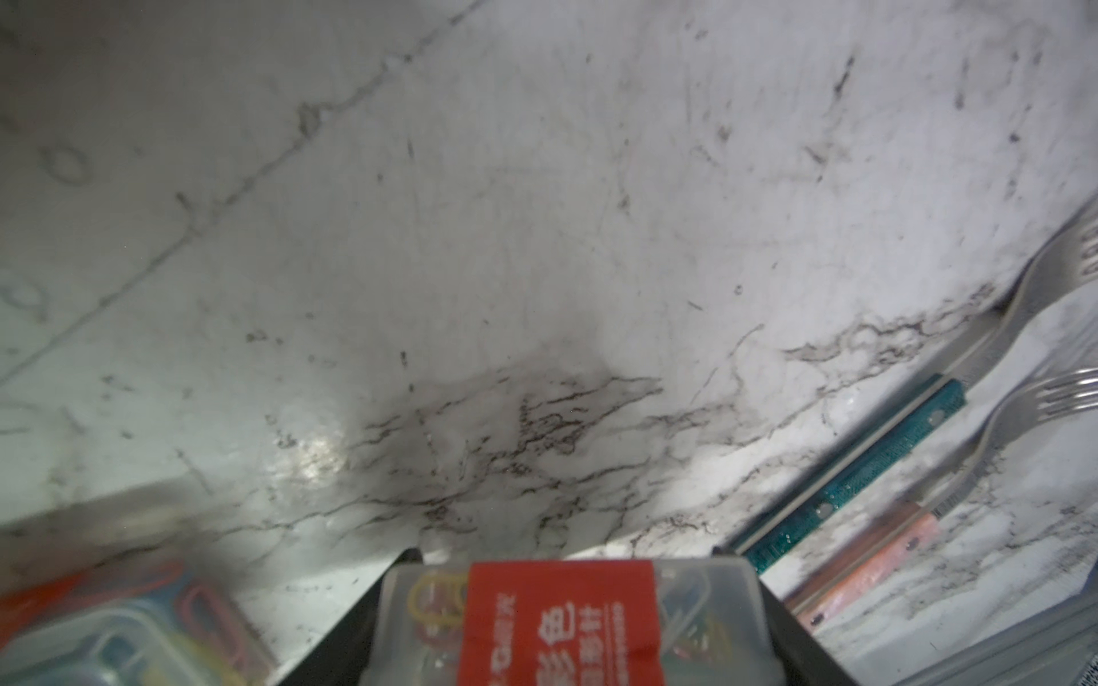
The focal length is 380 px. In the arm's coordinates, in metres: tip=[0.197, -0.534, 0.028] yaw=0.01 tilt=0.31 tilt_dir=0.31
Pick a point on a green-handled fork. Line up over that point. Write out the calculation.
Green-handled fork: pixel (863, 468)
Spot straight below the gripper: (547, 525)
Gap right in the image ≈ 0.106 m
Gap up in the image ≈ 0.000 m
Image right, in the arm's axes = (cos(yaw), sin(yaw)) = (cos(0.01), sin(0.01)) = (1.000, 0.010)
Image up, in the arm's axes = (-sin(yaw), cos(yaw)) = (-0.010, 1.000)
Move = gap right × image right + gap up × image up = 0.106 × (1.000, 0.010) + 0.000 × (-0.010, 1.000) = (0.106, 0.001) m
Goal = tip + move = (0.197, -0.534) + (0.106, 0.001) = (0.303, -0.533) m
Length of the move = √(0.106² + 0.001²) = 0.106 m
Lined up to begin with (within 0.02 m)? 0.106 ≥ 0.02, so no
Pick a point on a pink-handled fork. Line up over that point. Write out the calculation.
Pink-handled fork: pixel (863, 557)
Spot straight below the gripper: (547, 525)
Gap right in the image ≈ 0.126 m
Gap up in the image ≈ -0.046 m
Image right, in the arm's axes = (cos(yaw), sin(yaw)) = (cos(0.01), sin(0.01)) = (1.000, 0.010)
Image up, in the arm's axes = (-sin(yaw), cos(yaw)) = (-0.010, 1.000)
Move = gap right × image right + gap up × image up = 0.126 × (1.000, 0.010) + (-0.046) × (-0.010, 1.000) = (0.126, -0.045) m
Goal = tip + move = (0.197, -0.534) + (0.126, -0.045) = (0.323, -0.579) m
Length of the move = √(0.126² + (-0.045)²) = 0.134 m
Lined up to begin with (within 0.02 m)? 0.134 ≥ 0.02, so no
